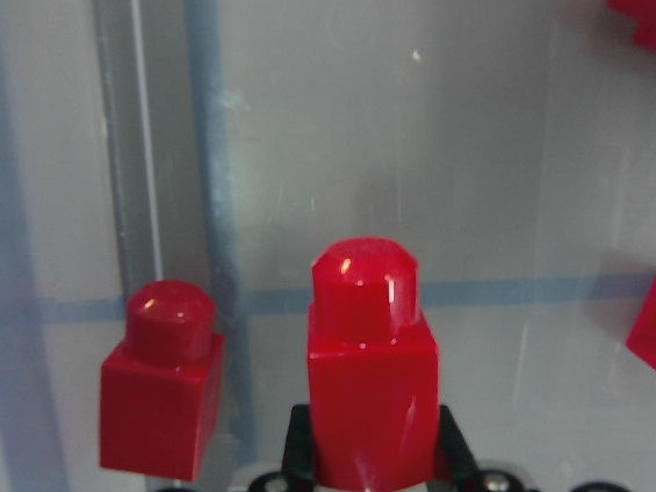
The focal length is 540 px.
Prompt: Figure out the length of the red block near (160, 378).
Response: About 59 millimetres.

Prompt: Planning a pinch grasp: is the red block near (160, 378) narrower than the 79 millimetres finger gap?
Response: Yes.

